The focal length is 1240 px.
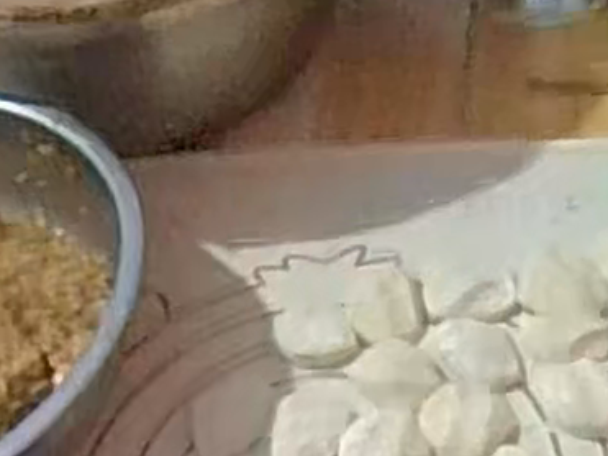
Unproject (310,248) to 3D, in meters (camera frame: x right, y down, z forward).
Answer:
(0.003, 0.010, 0.591)

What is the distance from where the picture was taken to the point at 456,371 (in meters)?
0.521

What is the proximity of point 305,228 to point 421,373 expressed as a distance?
11.0 centimetres

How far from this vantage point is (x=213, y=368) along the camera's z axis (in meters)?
0.545

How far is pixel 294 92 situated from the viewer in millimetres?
660

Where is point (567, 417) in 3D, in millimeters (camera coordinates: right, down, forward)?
(108, 77, 499)

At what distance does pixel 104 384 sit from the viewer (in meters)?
0.541

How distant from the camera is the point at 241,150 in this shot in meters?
0.631

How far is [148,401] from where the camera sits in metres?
0.535

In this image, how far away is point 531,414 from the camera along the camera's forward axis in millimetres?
505

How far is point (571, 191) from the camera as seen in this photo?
588 mm

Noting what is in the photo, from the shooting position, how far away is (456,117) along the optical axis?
63.4cm

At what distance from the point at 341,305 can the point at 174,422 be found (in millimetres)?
89

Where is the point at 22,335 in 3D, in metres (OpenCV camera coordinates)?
(-0.121, 0.046, 0.542)
